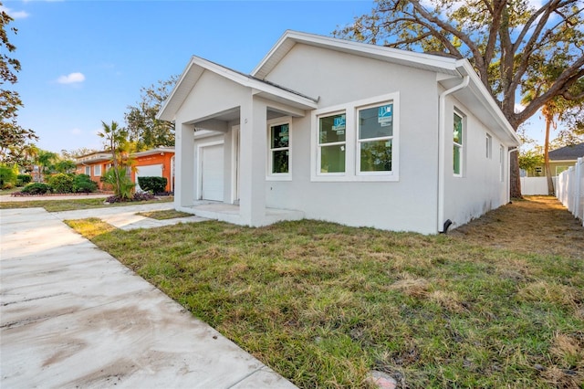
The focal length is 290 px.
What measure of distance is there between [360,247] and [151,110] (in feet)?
93.7

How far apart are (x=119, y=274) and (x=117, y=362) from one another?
1.92 meters

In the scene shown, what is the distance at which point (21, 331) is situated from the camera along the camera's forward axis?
83.6 inches

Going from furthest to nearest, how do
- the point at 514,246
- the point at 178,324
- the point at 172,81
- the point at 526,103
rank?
the point at 172,81
the point at 526,103
the point at 514,246
the point at 178,324

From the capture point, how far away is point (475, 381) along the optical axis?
1561mm

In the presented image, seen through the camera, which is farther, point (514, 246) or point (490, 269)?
point (514, 246)

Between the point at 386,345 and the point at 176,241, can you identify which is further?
the point at 176,241

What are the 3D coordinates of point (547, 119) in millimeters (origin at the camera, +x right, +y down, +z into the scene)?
(19324, -5683, 21531)

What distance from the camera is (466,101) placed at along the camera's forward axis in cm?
662

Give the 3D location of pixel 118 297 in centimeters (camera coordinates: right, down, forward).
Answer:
(-168, 99, 275)

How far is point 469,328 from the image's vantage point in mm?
2088

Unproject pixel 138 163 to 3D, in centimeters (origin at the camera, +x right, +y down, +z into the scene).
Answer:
(-1098, -218, 2038)

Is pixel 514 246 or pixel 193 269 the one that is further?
pixel 514 246

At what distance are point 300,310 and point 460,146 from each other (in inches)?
256

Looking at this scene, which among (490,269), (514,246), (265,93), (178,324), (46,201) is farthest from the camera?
(46,201)

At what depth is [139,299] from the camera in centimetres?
268

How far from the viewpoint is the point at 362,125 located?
21.3 ft

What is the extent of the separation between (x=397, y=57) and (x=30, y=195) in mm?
19383

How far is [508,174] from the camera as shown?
14789 millimetres

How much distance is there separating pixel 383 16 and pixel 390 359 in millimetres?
17490

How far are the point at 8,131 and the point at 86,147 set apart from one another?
52788 mm

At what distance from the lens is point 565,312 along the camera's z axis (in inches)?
90.8

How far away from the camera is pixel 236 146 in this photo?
9477 millimetres
